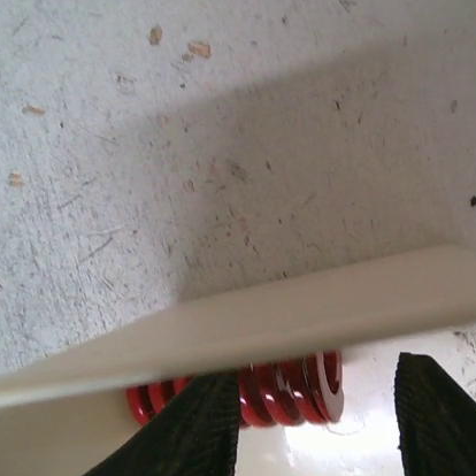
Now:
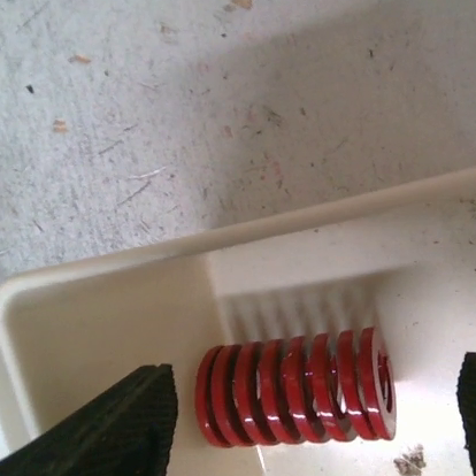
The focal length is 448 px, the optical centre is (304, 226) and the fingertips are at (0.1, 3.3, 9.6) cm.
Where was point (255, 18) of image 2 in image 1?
[215, 68]
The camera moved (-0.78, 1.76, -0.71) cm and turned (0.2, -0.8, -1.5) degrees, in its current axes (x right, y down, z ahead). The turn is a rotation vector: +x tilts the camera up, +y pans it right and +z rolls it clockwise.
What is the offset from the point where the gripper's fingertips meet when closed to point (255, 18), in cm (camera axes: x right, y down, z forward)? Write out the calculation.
Match in image 1: (215, 68)
Lens distortion: small
Without the rotation = (215, 68) rotated by (-0.2, 0.8, 1.5) degrees = (226, 68)
Shift in y = 68 − 18 = 50 px
Pixels from centre = 68 − 226 = -158 px
Depth = (focal length × move down − pixels from centre × move ahead) ÷ shift = (448 × 1.76 − (-158) × (-0.71)) ÷ 50 = (788.48 − 112.18) ÷ 50 = 676.3 ÷ 50 = 13.5 cm
Right of the camera = (x − centre x) × depth ÷ focal length = (255 − 304) × 13.5 ÷ 448 = -1.5 cm
Down from the camera = (y − centre y) × depth ÷ focal length = (18 − 226) × 13.5 ÷ 448 = -6.3 cm
From the fingertips = (right, down, depth) − fingertips = (-1.5, -6.3, 13.5) − (0.1, 3.3, 9.6) = (-1.6, -9.6, 3.9) cm
Would closing now pinch that exact spot? no
